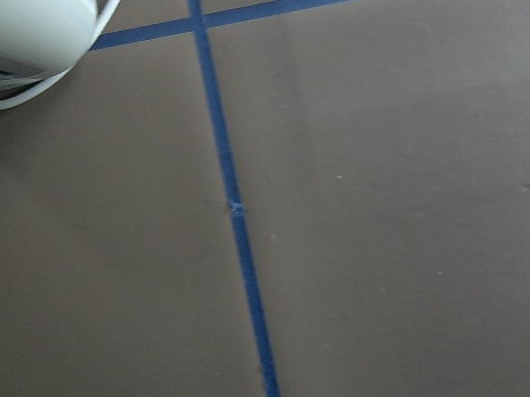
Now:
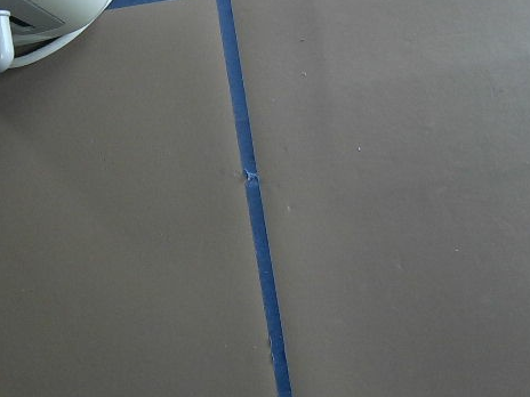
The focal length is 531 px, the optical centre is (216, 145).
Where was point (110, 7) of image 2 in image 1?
[93, 48]
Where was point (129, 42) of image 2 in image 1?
[113, 82]
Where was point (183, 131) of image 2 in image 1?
[168, 165]
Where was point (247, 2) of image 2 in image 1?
[224, 40]
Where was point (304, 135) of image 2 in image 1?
[285, 164]
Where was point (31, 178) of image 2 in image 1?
[22, 216]
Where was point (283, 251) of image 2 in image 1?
[270, 278]
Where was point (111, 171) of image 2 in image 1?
[99, 207]
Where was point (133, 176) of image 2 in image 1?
[120, 210]
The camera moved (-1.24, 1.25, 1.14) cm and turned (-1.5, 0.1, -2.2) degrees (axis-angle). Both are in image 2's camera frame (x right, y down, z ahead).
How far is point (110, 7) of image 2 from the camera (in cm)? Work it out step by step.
In image 1: (93, 48)
Lens distortion: small
Corrected for the turn = (93, 48) rotated by (1.5, -0.1, 2.2) degrees = (95, 29)
Shift in y = 29 - 7 = 22 px
Pixels from centre = 29 - 145 = -116 px
Depth = (focal length * move down - pixels from centre * move ahead) / shift = (531 * 1.25 - (-116) * 1.14) / 22 = (663.75 - (-132.24)) / 22 = 795.99 / 22 = 36.2 cm
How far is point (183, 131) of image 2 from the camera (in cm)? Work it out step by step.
In image 1: (168, 165)
Lens distortion: small
Corrected for the turn = (168, 165) rotated by (1.5, -0.1, 2.2) degrees = (167, 149)
Shift in y = 149 - 131 = 18 px
Pixels from centre = 149 - 145 = 4 px
Depth = (focal length * move down - pixels from centre * move ahead) / shift = (531 * 1.25 - 4 * 1.14) / 18 = (663.75 - 4.56) / 18 = 659.19 / 18 = 36.6 cm
